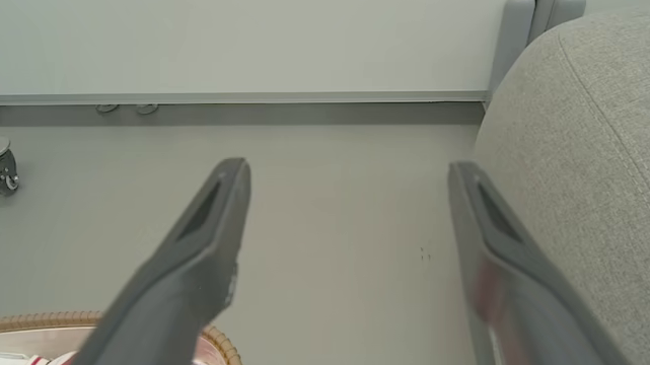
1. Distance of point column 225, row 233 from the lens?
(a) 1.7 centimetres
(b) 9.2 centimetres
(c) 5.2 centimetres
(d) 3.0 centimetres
b
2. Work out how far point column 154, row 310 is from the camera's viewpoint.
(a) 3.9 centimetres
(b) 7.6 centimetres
b
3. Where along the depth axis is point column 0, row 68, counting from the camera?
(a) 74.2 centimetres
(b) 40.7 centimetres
a
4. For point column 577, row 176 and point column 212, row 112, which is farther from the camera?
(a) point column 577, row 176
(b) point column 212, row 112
b
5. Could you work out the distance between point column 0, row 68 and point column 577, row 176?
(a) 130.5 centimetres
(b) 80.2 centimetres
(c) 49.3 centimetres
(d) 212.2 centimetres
b
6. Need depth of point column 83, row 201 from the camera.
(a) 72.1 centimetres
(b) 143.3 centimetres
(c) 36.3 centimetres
a
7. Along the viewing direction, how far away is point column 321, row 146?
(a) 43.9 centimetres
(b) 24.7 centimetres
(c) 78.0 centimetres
c
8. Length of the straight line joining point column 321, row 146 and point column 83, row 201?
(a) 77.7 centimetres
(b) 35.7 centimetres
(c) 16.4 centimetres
b
